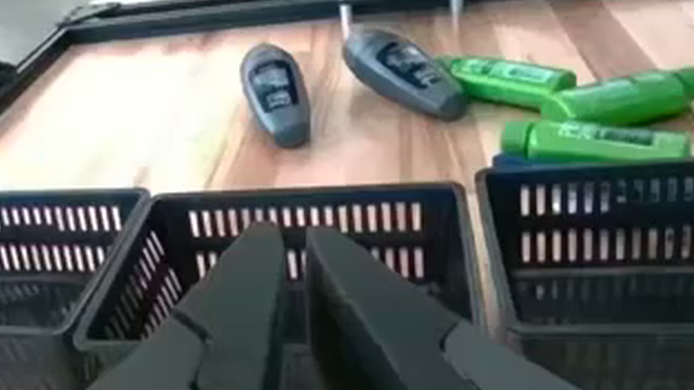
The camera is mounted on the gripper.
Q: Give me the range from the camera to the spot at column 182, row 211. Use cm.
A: 37.0 cm.
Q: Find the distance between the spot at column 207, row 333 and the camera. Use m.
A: 0.071 m.
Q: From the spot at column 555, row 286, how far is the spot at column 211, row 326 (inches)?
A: 12.5 in.
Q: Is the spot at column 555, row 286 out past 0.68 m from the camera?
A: No.
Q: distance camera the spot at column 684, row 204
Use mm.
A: 359 mm.
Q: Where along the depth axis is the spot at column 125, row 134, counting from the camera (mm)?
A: 571 mm.
